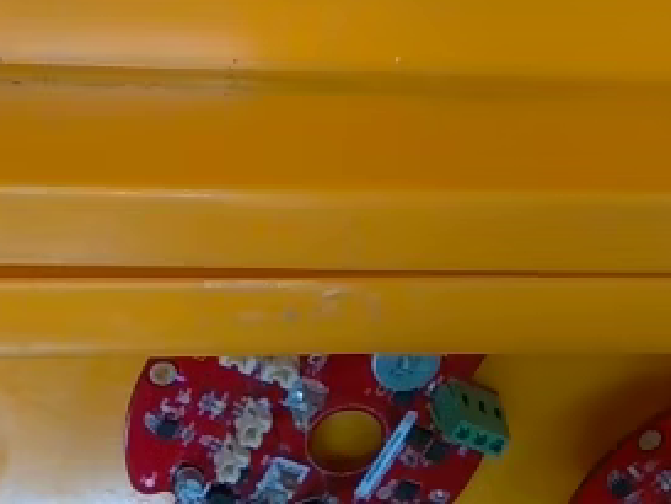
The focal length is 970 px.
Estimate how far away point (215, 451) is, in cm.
23.3
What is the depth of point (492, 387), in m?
0.25
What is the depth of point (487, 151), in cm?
18.6
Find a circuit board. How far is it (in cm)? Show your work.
Location: (234, 456)
Edges: (129, 467), (478, 467)
Apparent span = 478 - 129 = 349 px
Real span ≈ 8.8 cm
Depth = focal length * real span / apparent span = 970 * 8.8 / 349 = 24.5 cm
